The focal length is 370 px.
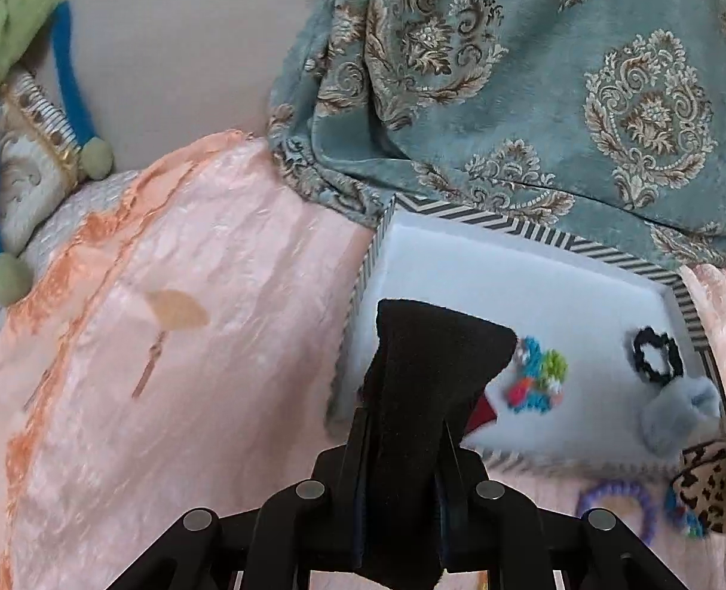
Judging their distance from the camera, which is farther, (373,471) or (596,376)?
(596,376)

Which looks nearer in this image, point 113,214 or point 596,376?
point 596,376

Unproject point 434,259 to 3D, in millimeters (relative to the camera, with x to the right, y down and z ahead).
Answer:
(63, -32, 323)

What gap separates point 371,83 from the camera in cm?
36.4

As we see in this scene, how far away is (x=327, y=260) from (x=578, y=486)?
0.262 metres

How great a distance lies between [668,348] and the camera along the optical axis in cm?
26.0

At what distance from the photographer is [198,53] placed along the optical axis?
0.407m

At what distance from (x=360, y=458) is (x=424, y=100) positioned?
412mm

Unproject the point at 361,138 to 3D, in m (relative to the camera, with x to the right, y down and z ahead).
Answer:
(-0.004, -0.183, 0.404)

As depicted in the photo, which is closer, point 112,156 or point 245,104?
point 245,104

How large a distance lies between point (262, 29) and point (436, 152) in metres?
0.292

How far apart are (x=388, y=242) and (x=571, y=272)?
7.26 inches

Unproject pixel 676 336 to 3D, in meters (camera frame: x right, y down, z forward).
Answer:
(0.322, 0.033, 0.278)

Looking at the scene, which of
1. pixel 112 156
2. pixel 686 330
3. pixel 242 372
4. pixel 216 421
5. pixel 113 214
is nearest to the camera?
pixel 216 421

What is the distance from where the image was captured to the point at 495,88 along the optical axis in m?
0.354

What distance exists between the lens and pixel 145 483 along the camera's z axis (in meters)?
0.164

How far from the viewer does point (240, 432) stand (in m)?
0.192

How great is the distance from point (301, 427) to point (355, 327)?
0.078 meters

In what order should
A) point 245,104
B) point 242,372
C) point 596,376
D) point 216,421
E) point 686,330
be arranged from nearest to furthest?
1. point 216,421
2. point 242,372
3. point 596,376
4. point 686,330
5. point 245,104

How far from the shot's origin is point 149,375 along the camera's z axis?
0.800 feet

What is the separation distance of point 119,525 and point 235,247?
256 millimetres

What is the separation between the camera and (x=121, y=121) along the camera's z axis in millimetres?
477

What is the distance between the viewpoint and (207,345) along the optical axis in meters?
0.265
